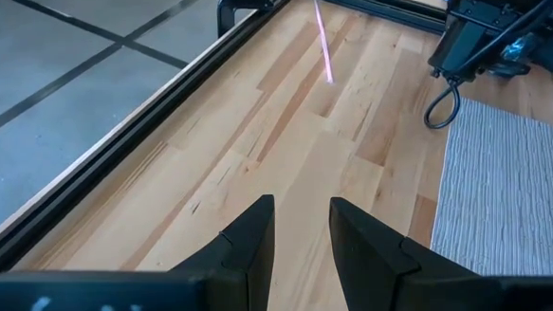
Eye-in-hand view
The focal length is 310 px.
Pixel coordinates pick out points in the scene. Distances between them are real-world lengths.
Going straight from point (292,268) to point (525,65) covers 376 mm.
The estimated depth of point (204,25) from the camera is 2183 mm.
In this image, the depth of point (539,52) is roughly 390 mm.
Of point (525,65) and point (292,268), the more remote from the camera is point (525,65).
